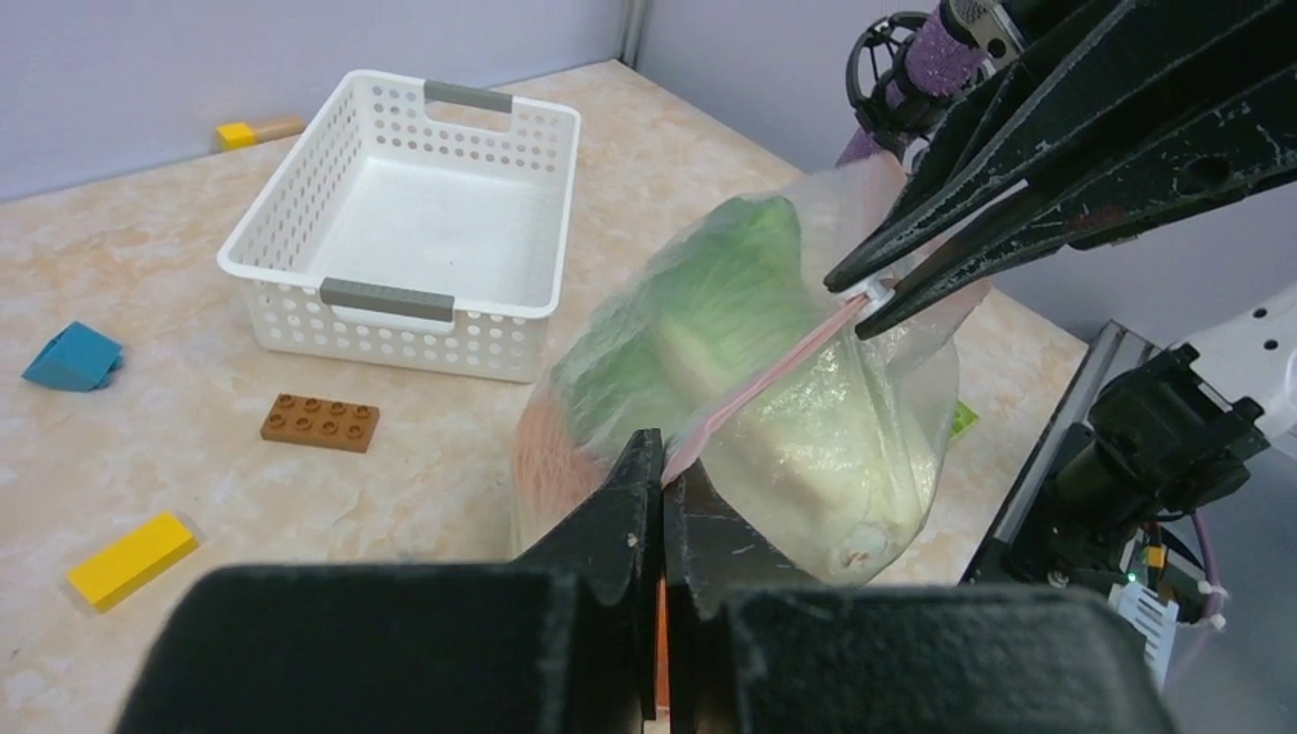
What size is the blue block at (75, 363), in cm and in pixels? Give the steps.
Real size ≈ 4.0 cm
Edge pixels: (61, 389), (94, 330)
Size in the image = √((94 - 61)² + (389 - 330)²) = 68 px
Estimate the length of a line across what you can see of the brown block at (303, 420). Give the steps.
Real size ≈ 6.4 cm
Edge pixels: (267, 415), (372, 431)
Size in the image = √((372 - 267)² + (431 - 415)²) = 106 px
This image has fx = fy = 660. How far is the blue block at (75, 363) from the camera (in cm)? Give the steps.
Depth = focal length · real size / size in the image = 660 · 4.0 / 68 = 38.8 cm
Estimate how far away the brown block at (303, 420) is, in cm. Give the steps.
Depth = focal length · real size / size in the image = 660 · 6.4 / 106 = 39.8 cm
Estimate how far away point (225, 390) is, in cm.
43.5
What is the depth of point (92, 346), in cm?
41.1
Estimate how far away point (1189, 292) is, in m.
0.669
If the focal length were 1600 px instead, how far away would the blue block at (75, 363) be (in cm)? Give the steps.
Depth = focal length · real size / size in the image = 1600 · 4.0 / 68 = 94.1 cm
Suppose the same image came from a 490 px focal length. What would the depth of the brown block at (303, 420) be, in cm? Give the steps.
Depth = focal length · real size / size in the image = 490 · 6.4 / 106 = 29.6 cm
